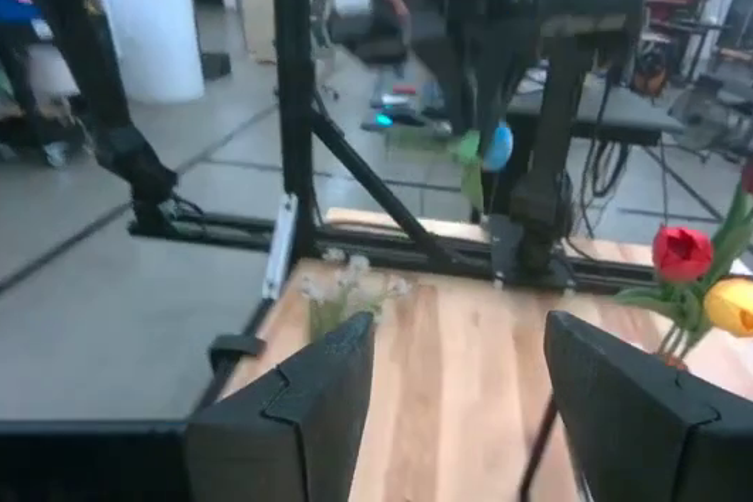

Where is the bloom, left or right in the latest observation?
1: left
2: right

2

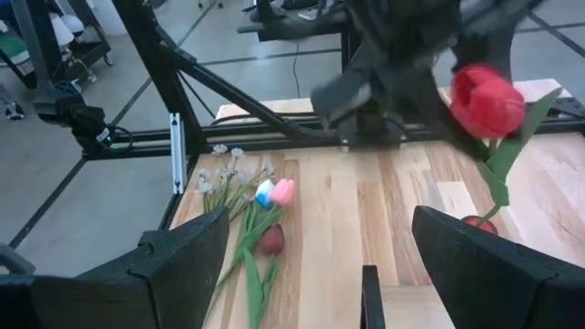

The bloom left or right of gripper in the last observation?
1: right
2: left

1

